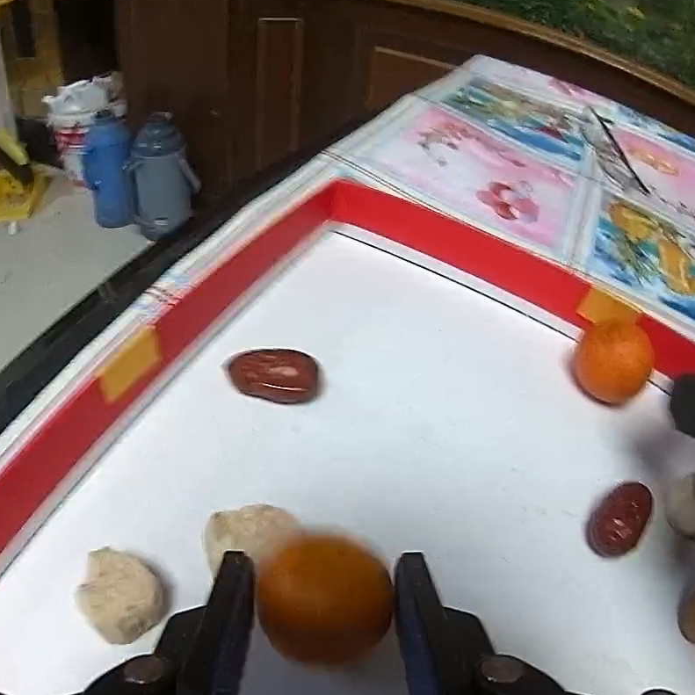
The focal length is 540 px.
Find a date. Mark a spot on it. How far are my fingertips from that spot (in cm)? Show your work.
Where the fingertips would meet: at (322, 568), depth ~ 13.1 cm
Date: at (275, 375), depth ~ 16.5 cm
Ahead = object depth - fingertip depth = 16.5 - 13.1 = 3.4 cm
Right of the fingertips ~ -1.4 cm
Down from the fingertips ~ -5.0 cm
Distance = sqrt(ahead**2 + right**2 + down**2) = sqrt(3.4**2 + (-1.4)**2 + (-5.0)**2) = 6.2 cm
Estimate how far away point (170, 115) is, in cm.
124.8
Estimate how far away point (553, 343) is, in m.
0.204
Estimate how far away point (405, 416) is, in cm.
17.3
